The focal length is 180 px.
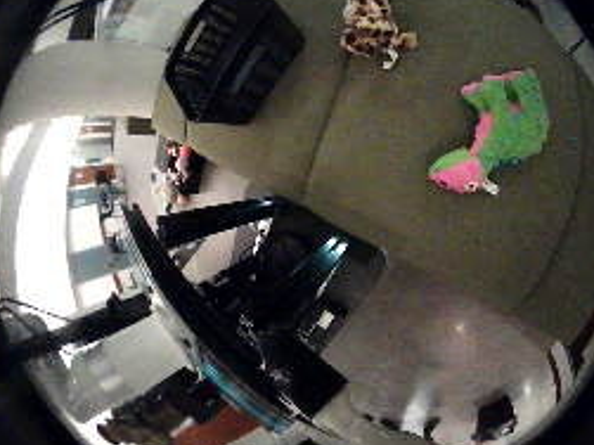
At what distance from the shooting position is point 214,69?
431 millimetres

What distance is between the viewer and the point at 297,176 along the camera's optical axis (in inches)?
15.04

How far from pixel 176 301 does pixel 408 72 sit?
51.9 cm

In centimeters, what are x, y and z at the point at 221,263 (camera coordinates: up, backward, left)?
(-36.8, -150.6, 66.4)

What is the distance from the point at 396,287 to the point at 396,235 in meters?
0.665

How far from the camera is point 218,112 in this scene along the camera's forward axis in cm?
30.5

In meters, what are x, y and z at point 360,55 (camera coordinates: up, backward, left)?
(0.315, -0.239, -0.117)

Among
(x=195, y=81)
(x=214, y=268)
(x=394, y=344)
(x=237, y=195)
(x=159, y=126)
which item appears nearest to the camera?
(x=195, y=81)

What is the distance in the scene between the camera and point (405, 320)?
2.621 ft

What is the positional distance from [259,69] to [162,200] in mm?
1846

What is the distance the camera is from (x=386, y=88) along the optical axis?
238mm

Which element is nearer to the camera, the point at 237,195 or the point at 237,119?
the point at 237,119

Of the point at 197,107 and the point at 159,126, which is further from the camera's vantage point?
the point at 159,126

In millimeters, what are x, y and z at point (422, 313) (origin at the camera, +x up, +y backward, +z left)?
(-489, -745, -639)

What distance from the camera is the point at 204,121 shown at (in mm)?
308

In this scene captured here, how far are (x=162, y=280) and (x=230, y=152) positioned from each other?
367 millimetres

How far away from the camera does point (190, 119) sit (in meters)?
0.302

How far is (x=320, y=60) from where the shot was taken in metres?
0.278

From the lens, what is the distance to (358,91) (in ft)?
0.868

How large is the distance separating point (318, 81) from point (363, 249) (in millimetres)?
411

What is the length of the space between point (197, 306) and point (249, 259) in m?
0.413

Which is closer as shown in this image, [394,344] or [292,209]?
[292,209]

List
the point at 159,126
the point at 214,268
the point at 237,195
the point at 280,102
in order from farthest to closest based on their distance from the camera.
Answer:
the point at 214,268 → the point at 237,195 → the point at 159,126 → the point at 280,102
